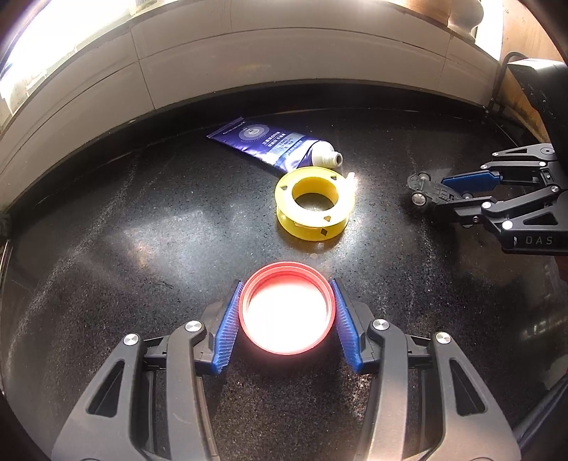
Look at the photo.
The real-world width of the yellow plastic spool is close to 5.3 centimetres.
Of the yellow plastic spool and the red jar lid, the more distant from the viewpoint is the yellow plastic spool.
